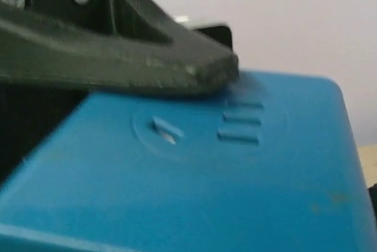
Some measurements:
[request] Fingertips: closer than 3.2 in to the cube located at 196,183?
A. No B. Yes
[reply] B.
